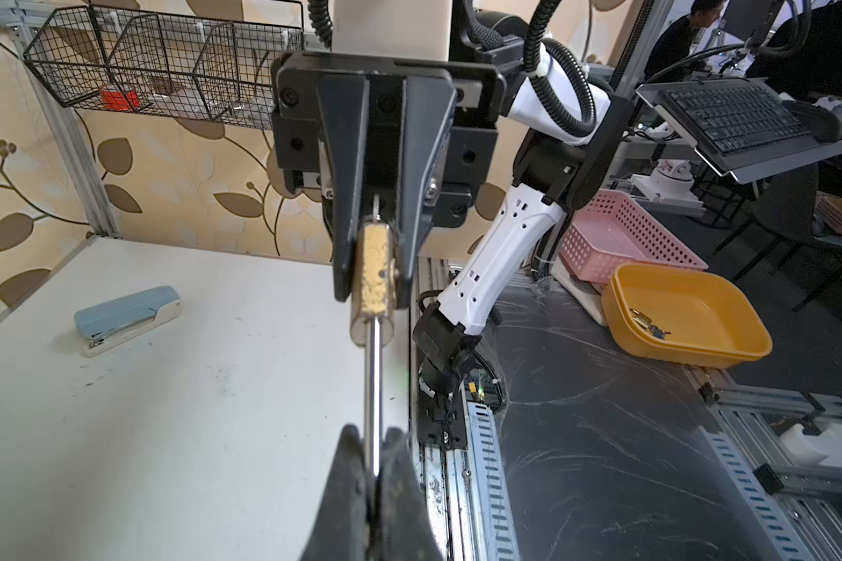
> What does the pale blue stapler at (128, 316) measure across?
approximately 67mm
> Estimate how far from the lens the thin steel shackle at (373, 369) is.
approximately 88mm
